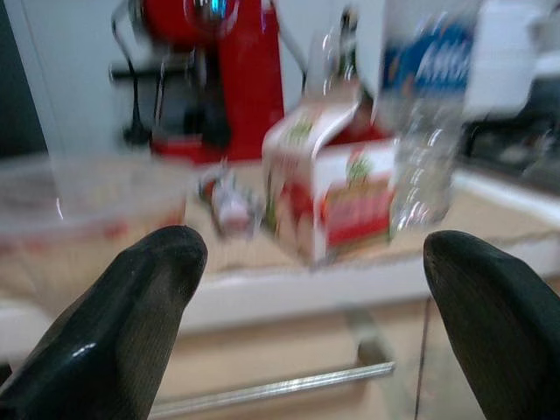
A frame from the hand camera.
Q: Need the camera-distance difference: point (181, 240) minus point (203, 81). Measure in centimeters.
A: -49.9
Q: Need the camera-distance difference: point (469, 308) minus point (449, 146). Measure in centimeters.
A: -19.7
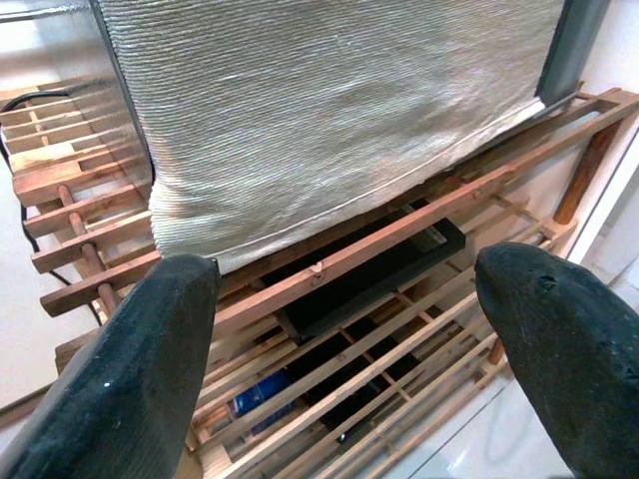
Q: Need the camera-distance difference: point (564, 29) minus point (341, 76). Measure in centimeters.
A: 11.6
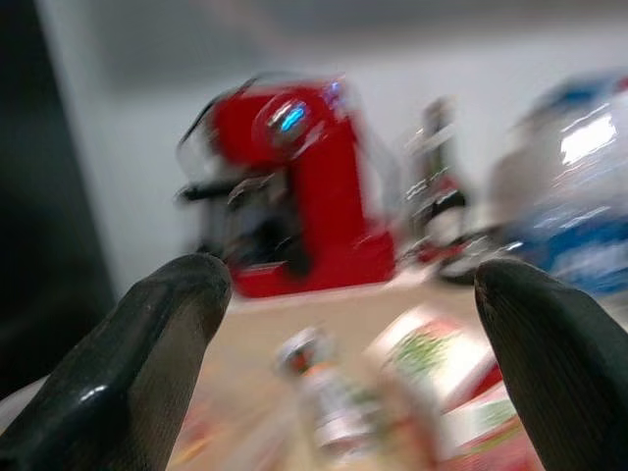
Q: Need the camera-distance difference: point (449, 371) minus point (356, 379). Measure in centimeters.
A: -14.3
